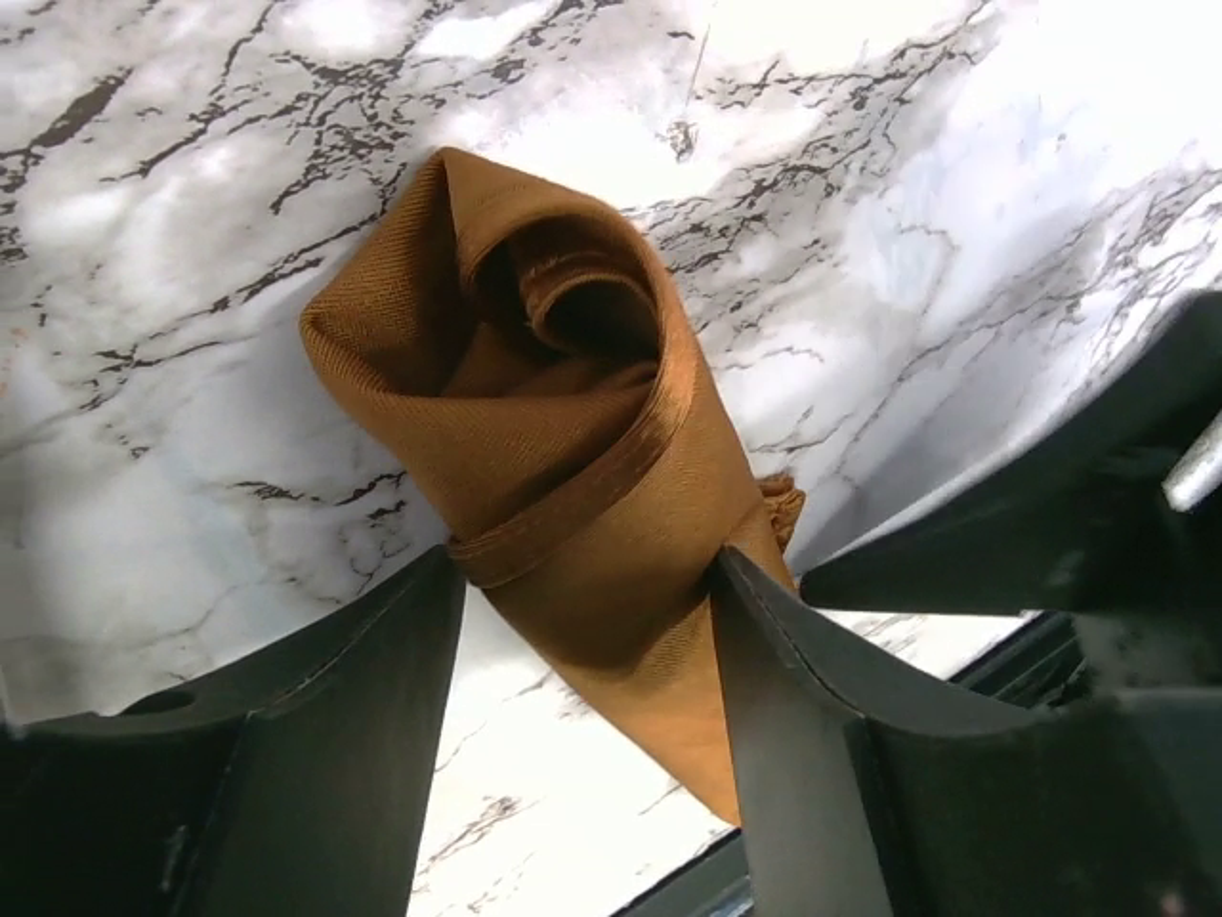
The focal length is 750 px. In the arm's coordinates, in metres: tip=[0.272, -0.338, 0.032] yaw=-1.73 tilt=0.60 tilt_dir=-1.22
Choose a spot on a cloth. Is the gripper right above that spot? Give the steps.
Cloth: at (503, 333)
Going straight down, the gripper lands at: (584, 561)
Error right in the image ≈ -0.009 m
Error up in the image ≈ 0.048 m
Image right, in the arm's axes = (cos(yaw), sin(yaw)) = (cos(-1.73), sin(-1.73)) = (-0.159, -0.987)
Image up, in the arm's axes = (-sin(yaw), cos(yaw)) = (0.987, -0.159)
Move = error right × image right + error up × image up = -0.009 × (-0.159, -0.987) + 0.048 × (0.987, -0.159) = (0.049, 0.001) m
Target = tip + move = (0.272, -0.338) + (0.049, 0.001) = (0.321, -0.337) m
Distance to move = √(0.049² + 0.001²) = 0.049 m
Lined up (within 0.02 m)? 0.049 ≥ 0.02, so no
